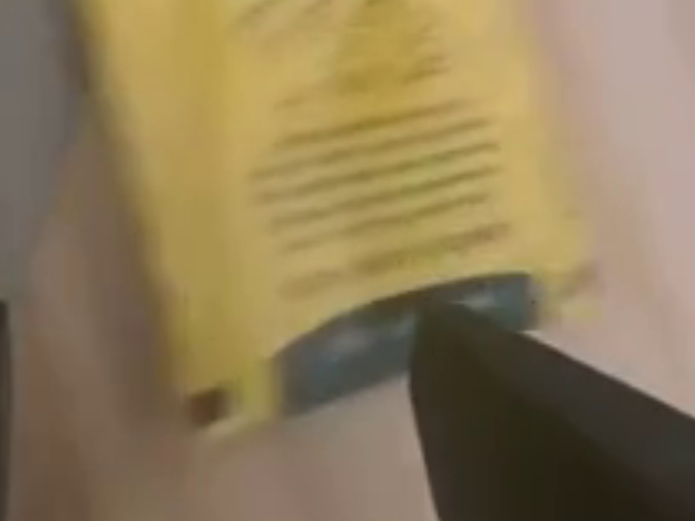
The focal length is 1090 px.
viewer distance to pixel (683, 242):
17.4 centimetres
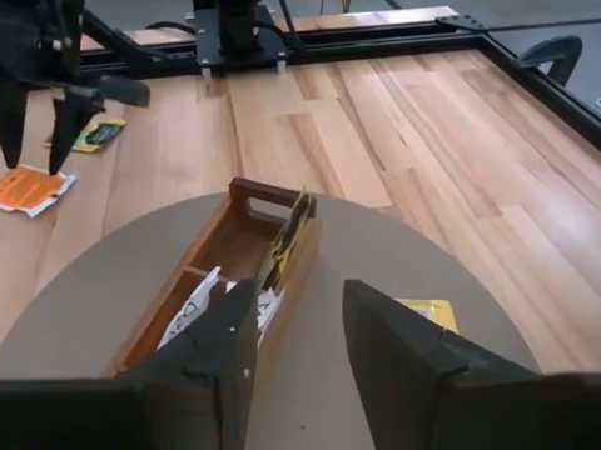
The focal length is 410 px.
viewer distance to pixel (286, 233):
26.8 centimetres
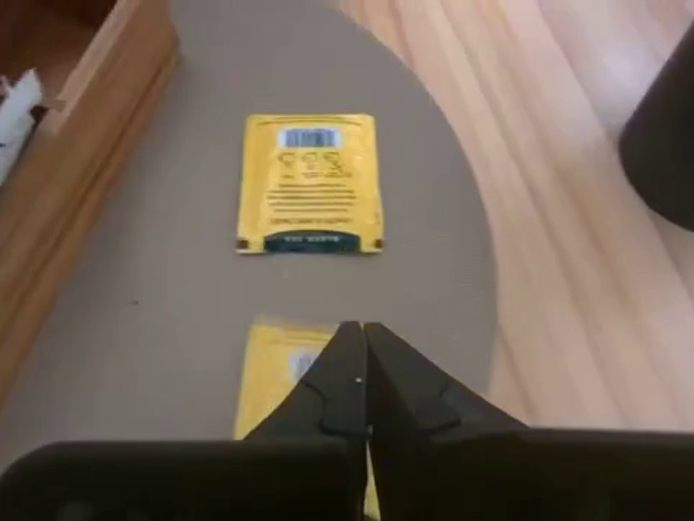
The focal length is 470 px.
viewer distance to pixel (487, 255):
21.9 centimetres
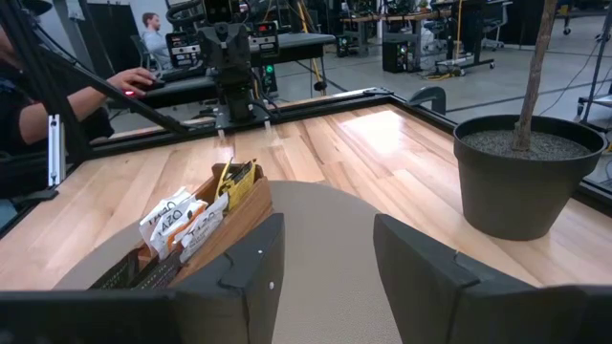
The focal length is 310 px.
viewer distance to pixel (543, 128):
32.4 centimetres
